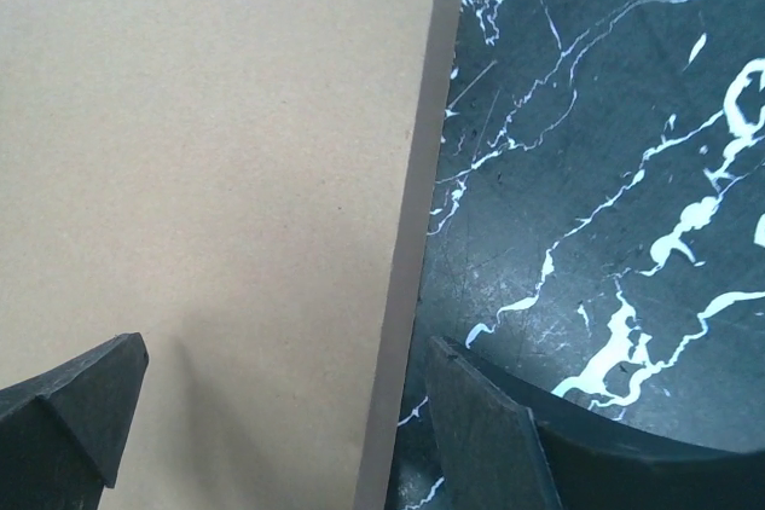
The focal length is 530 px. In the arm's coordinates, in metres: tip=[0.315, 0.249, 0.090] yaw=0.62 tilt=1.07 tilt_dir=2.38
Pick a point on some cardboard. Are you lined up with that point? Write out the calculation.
Cardboard: pixel (187, 189)
Going straight down, the gripper lands at: (291, 347)
Offset right in the image ≈ -0.036 m
Offset up in the image ≈ 0.053 m
Image right, in the arm's axes = (cos(yaw), sin(yaw)) = (cos(0.62), sin(0.62)) = (0.814, 0.581)
Image up, in the arm's axes = (-sin(yaw), cos(yaw)) = (-0.581, 0.814)
Move = offset right × image right + offset up × image up = -0.036 × (0.814, 0.581) + 0.053 × (-0.581, 0.814) = (-0.060, 0.022) m
Goal = tip + move = (0.315, 0.249) + (-0.060, 0.022) = (0.255, 0.271) m
Distance to move = √((-0.060)² + 0.022²) = 0.064 m
Lined up (within 0.02 m)? 0.064 ≥ 0.02, so no
